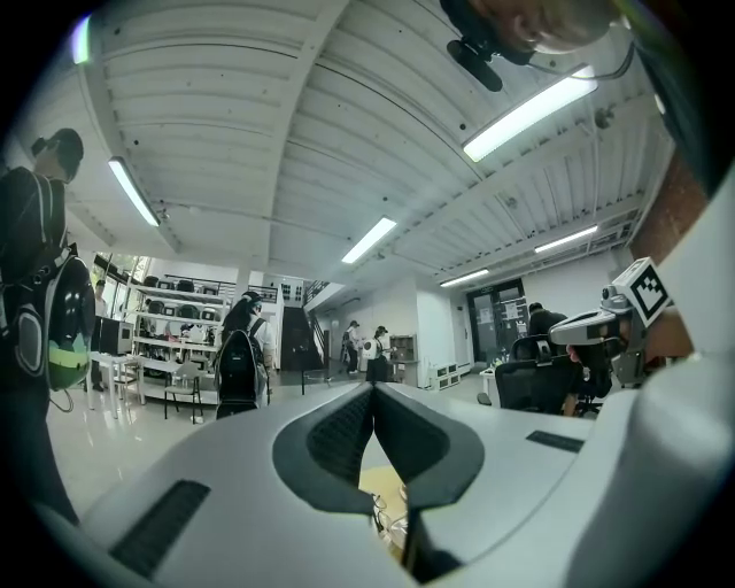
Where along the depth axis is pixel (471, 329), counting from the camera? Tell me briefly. Somewhere near 4.98 m.
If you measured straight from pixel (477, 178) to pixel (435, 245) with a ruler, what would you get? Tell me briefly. That's roughly 1.53 m.
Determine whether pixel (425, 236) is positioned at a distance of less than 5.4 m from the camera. Yes
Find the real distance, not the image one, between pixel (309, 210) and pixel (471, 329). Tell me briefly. Estimated: 5.37 m.
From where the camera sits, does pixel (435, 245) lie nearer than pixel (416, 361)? Yes
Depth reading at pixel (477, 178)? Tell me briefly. Approximately 1.59 m.
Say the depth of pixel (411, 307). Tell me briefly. 4.10 m, roughly.
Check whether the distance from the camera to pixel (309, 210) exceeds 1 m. Yes
